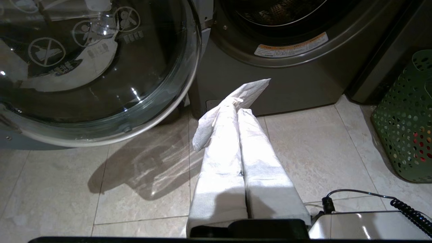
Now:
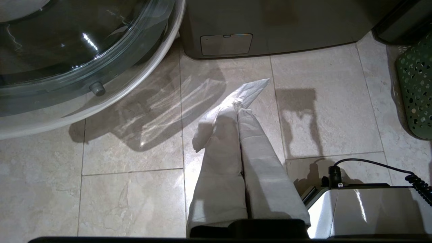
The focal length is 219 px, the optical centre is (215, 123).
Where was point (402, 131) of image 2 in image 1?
[392, 175]
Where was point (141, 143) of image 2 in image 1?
[152, 193]
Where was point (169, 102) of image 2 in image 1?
[179, 156]
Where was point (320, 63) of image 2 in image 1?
[306, 121]
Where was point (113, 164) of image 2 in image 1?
[124, 213]
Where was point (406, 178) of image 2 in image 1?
[392, 204]
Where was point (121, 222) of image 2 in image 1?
out of view
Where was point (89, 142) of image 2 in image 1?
[105, 193]
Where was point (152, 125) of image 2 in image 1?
[163, 176]
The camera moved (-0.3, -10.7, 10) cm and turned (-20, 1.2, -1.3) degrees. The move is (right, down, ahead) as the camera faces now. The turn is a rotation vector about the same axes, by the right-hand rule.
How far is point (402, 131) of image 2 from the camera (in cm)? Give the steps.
Match in image 1: (392, 175)
Lens distortion: too large to triangulate
Depth ≈ 75.0 cm
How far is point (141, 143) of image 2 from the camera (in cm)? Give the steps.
Match in image 1: (152, 193)
Lens distortion: small
Without the rotation = (152, 193) rotated by (20, -1.2, 1.3) degrees = (149, 113)
Shift in y = 113 - 143 = -30 px
Pixels from centre = 113 - 123 = -10 px
Depth = (focal length * move down - pixels from centre * move ahead) / shift = (219 * (-10.7) - (-10) * 10) / (-30) = (-2343.3 - (-100)) / (-30) = -2243.3 / (-30) = 74.8 cm
